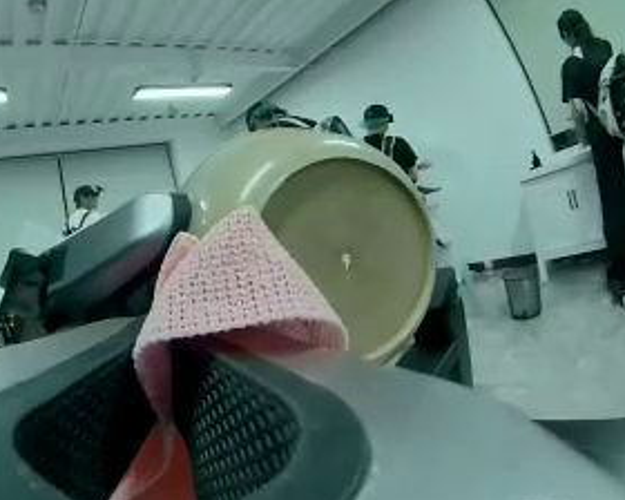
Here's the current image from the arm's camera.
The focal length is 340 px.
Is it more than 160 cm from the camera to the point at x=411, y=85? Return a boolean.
True
